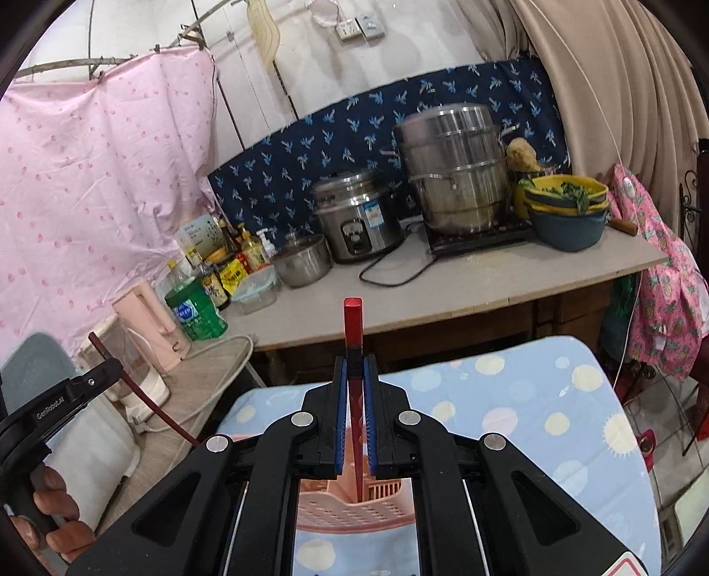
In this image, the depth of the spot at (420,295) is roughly 23 in.
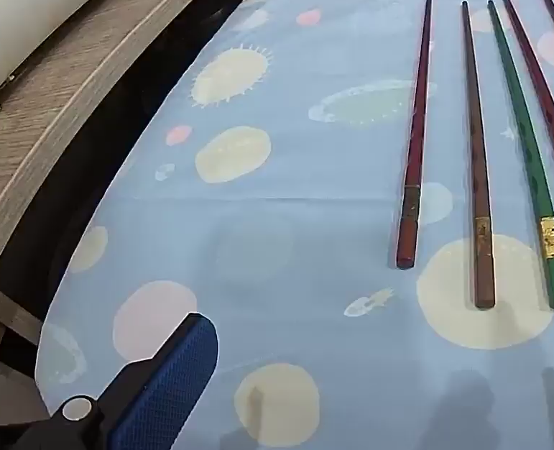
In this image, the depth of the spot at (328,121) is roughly 10 in.
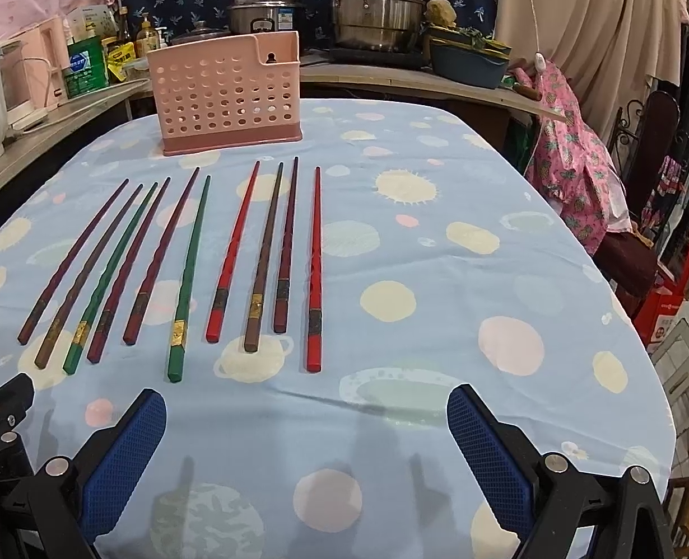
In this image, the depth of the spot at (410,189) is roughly 13 in.
